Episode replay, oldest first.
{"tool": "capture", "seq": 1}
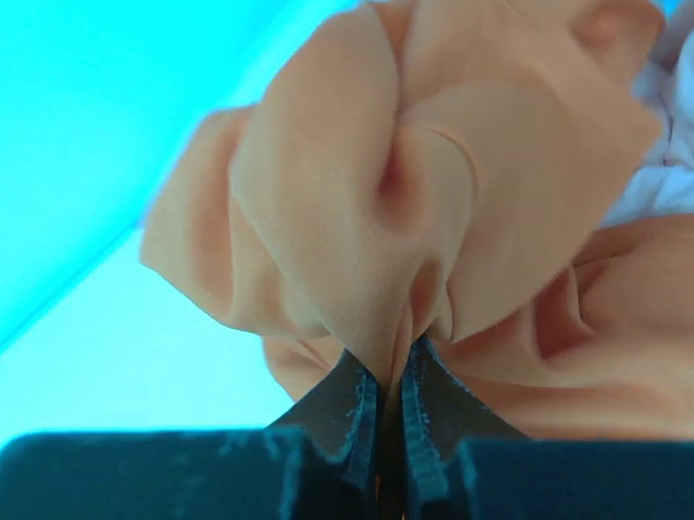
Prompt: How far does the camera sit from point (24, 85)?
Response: The depth is 31.9 centimetres.

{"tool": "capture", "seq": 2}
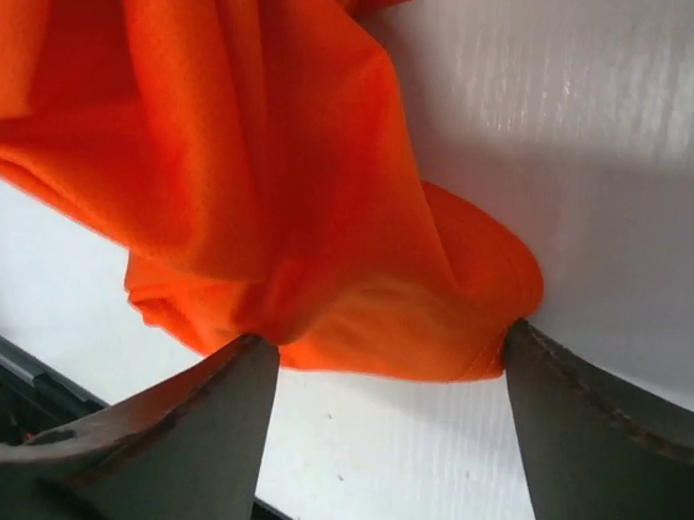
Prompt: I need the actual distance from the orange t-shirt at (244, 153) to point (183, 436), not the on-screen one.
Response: 5.9 centimetres or so.

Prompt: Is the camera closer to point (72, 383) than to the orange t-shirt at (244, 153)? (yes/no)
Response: No.

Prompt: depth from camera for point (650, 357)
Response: Estimated at 12.6 centimetres.

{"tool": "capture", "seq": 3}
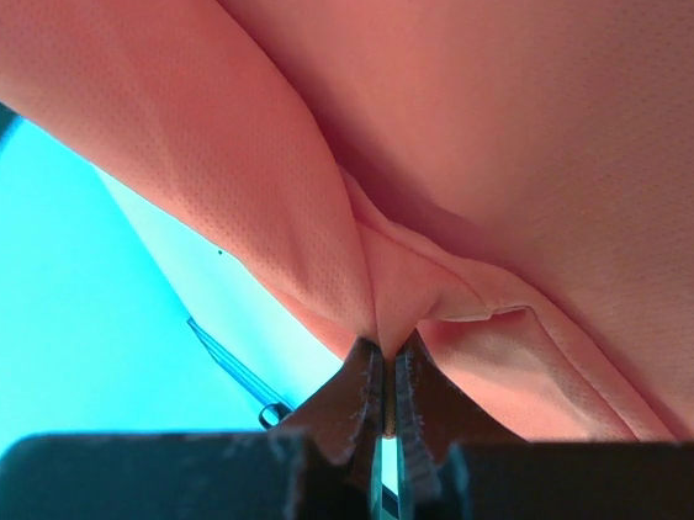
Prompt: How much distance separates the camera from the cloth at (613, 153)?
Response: About 8.8 centimetres.

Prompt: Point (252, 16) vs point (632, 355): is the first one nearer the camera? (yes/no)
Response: No.

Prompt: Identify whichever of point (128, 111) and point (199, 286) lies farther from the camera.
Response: The farther one is point (199, 286).

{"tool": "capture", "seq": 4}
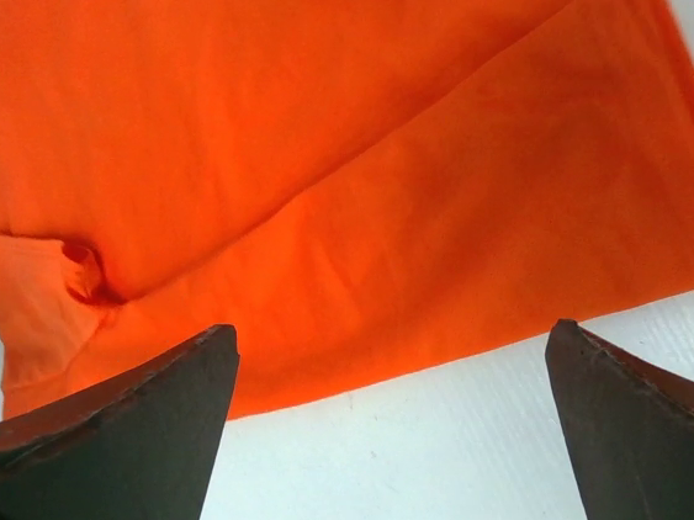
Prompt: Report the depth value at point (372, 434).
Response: It's 31.5 centimetres away.

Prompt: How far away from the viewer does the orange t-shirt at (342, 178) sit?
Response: Looks like 27.3 centimetres.

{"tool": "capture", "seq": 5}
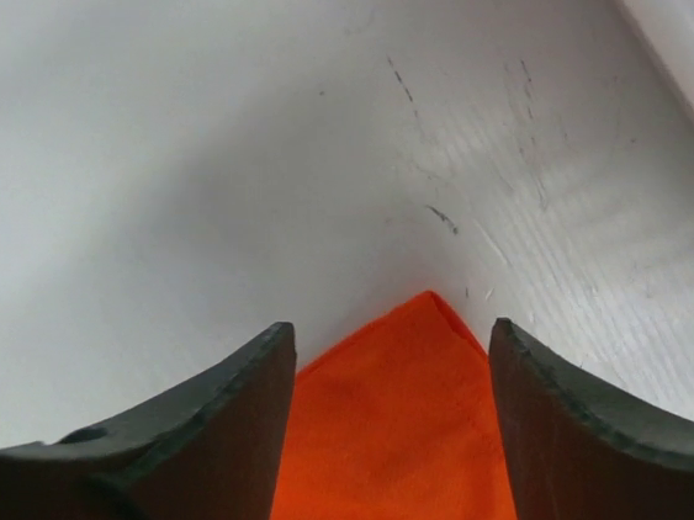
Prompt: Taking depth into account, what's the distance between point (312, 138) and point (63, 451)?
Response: Estimated: 11.7 centimetres.

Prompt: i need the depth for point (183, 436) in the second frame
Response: Maybe 8.3 centimetres.

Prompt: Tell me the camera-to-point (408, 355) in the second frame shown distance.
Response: That's 14.6 centimetres.

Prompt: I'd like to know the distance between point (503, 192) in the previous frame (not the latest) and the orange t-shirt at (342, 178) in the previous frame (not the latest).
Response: They're about 8.4 centimetres apart.

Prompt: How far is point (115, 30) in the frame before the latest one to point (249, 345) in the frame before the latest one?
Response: 20.4 centimetres or so.

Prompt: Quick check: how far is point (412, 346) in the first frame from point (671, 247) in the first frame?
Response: 13.6 centimetres or so.

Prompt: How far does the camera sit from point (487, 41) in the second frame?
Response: It's 12.8 centimetres away.

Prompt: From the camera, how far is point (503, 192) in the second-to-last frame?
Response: Somewhere near 23.2 centimetres.

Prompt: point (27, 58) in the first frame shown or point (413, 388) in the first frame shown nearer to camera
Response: It's point (413, 388) in the first frame shown.

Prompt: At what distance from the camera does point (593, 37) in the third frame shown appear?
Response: Around 8.0 centimetres.

